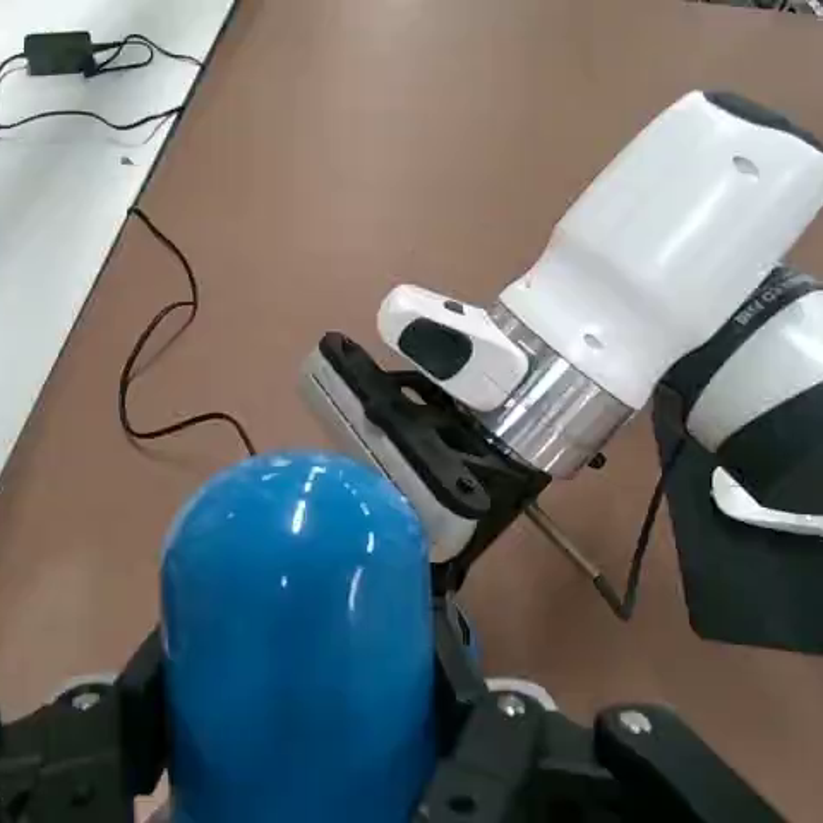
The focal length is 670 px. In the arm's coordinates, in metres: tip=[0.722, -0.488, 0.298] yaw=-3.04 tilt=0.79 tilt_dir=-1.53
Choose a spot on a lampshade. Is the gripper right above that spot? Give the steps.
Lampshade: pixel (295, 618)
Where the gripper would land: (314, 636)
Gap right in the image ≈ -0.002 m
Gap up in the image ≈ -0.012 m, after correcting for the viewing angle (in raw pixels, the point is above the landing spot)
Image right, in the arm's axes = (cos(yaw), sin(yaw)) = (cos(-3.04), sin(-3.04)) = (-0.995, -0.101)
Image up, in the arm's axes = (-sin(yaw), cos(yaw)) = (0.101, -0.995)
Move = gap right × image right + gap up × image up = -0.002 × (-0.995, -0.101) + (-0.012) × (0.101, -0.995) = (0.001, 0.012) m
Goal = tip + move = (0.722, -0.488) + (0.001, 0.012) = (0.723, -0.476) m
Distance to move = √(0.001² + 0.012²) = 0.012 m
Lined up (within 0.02 m)? 0.012 < 0.02, so yes
